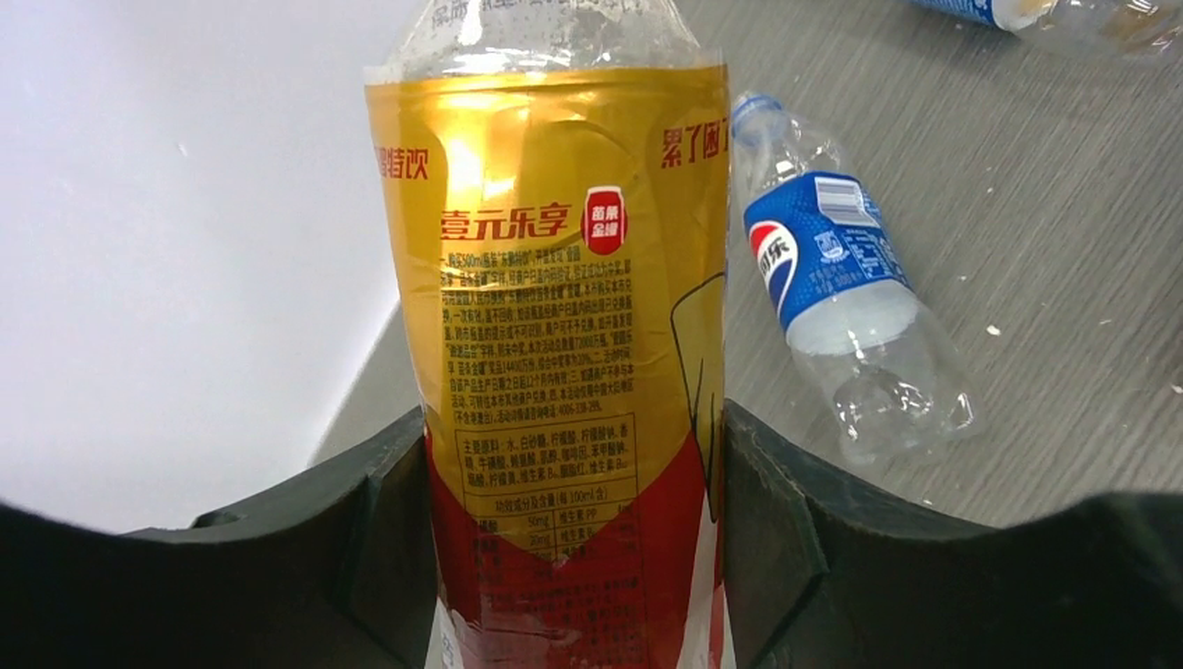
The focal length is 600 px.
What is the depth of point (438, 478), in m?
0.105
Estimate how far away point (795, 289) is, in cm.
27.0
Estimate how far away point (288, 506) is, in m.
0.080
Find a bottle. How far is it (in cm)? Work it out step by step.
Position in the image: (560, 307)
Opposite edges: (408, 336), (722, 332)
Size in pixels = sqrt((722 - 408)^2 + (336 - 332)^2) = 314 px
True size: about 5.4 cm
Depth = focal length * true size / size in pixels = 600 * 5.4 / 314 = 10.3 cm
